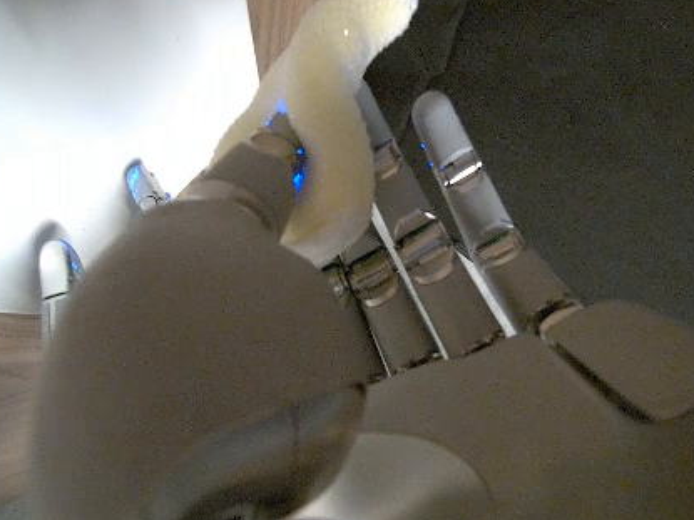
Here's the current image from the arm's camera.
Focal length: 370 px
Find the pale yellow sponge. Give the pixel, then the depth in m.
(331, 82), 0.11 meters
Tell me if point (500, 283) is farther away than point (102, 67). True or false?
false
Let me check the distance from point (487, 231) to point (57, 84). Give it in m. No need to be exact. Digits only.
0.19
